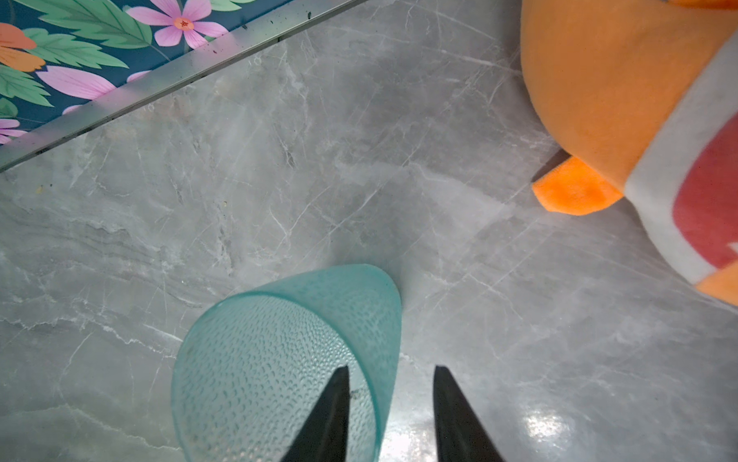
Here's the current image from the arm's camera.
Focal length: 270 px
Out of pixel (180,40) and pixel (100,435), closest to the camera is pixel (180,40).
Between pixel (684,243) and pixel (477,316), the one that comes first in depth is pixel (684,243).
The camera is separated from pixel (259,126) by 8.7 inches.
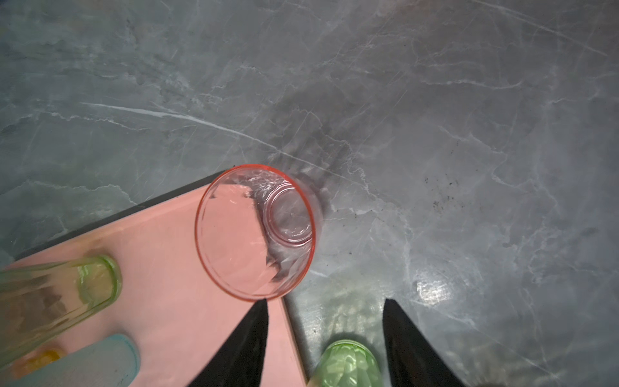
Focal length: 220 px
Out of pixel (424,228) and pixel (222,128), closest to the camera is pixel (424,228).
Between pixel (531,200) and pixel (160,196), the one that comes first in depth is pixel (531,200).
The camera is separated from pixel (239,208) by 9.4 inches.
